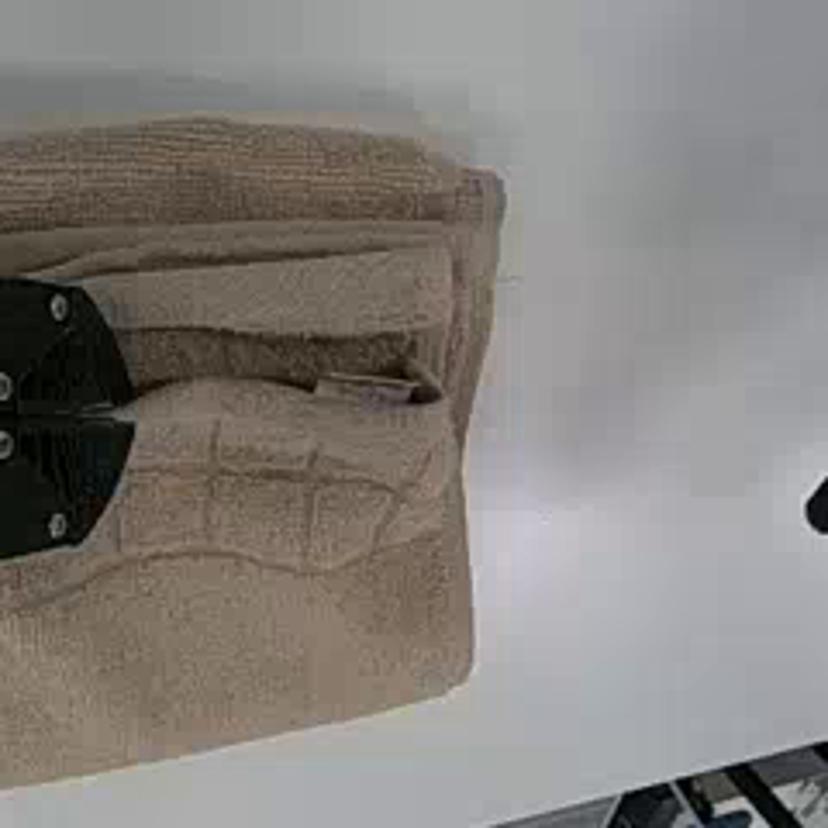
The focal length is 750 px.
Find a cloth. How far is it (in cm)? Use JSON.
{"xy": [277, 250], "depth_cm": 22.3}
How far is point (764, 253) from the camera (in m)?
0.312
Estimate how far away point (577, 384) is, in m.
0.311
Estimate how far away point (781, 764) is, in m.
2.497
